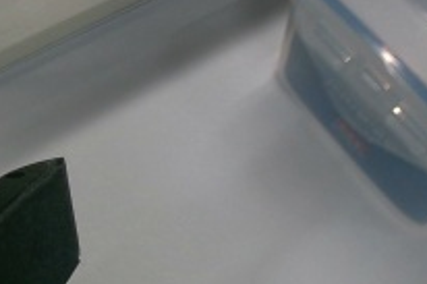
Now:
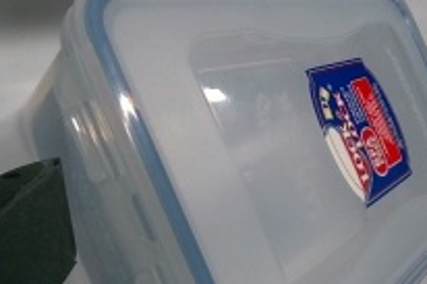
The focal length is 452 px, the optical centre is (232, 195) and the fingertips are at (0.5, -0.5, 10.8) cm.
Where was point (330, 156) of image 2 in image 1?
out of view
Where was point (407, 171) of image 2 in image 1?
out of view
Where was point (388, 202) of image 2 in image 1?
out of view
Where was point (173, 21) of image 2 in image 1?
out of view
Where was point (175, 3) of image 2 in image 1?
out of view
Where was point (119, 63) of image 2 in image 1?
out of view
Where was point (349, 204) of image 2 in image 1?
out of view
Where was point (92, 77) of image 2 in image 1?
[317, 7]
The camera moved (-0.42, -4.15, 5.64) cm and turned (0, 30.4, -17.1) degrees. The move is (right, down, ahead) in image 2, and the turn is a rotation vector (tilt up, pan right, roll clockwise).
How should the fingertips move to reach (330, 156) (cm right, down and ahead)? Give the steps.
Match in image 1: out of view, so can't triangulate
Estimated depth ≈ 14.7 cm
Right of the camera = (x − centre x) × depth / focal length = (330 − 232) × 14.7 / 452 = 3.2 cm
Down from the camera = (y − centre y) × depth / focal length = (156 − 195) × 14.7 / 452 = -1.3 cm
From the fingertips = (right, down, depth) − fingertips = (3.2, -1.3, 14.7) − (0.5, -0.5, 10.8) = (2.7, -0.8, 3.9) cm
Between the fingers? no
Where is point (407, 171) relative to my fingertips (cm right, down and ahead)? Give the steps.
Match in image 1: out of view, so can't triangulate
Estimated depth ≈ 18.0 cm
Right of the camera = (x − centre x) × depth / focal length = (407 − 232) × 18.0 / 452 = 7.0 cm
Down from the camera = (y − centre y) × depth / focal length = (171 − 195) × 18.0 / 452 = -1.0 cm
From the fingertips = (right, down, depth) − fingertips = (7.0, -1.0, 18.0) − (0.5, -0.5, 10.8) = (6.5, -0.5, 7.2) cm
Between the fingers? no
